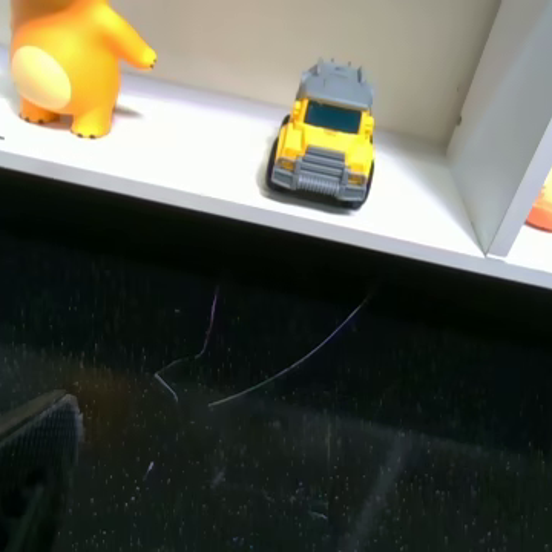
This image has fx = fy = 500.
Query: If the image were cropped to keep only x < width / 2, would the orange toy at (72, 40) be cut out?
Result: no
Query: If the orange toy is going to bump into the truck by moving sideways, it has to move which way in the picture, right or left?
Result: right
